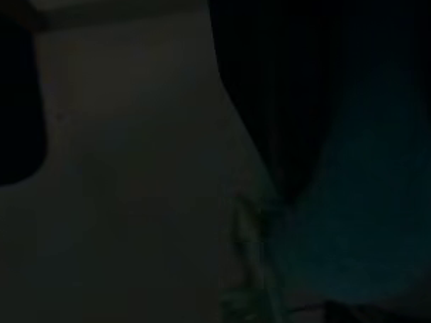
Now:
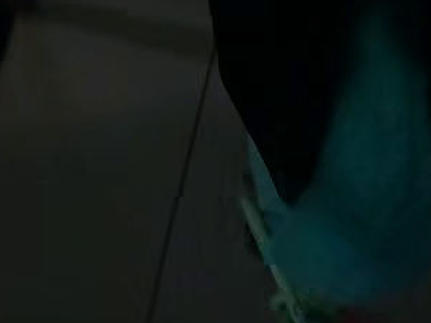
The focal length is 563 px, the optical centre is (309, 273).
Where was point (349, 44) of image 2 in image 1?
moved
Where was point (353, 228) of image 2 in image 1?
moved
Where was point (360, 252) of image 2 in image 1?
moved
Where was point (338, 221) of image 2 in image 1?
moved
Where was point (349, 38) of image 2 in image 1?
moved
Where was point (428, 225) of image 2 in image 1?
on the gripper
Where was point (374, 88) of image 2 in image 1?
moved
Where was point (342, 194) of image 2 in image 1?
moved
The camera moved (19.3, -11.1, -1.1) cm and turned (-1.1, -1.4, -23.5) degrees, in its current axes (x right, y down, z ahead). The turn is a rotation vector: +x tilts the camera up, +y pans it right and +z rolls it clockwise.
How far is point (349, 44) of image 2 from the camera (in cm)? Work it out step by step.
In image 1: it moved, so can't triangulate
Estimated depth ≈ 7.4 cm
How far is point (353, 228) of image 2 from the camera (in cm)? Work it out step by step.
In image 1: it moved, so can't triangulate
Estimated depth ≈ 8.7 cm
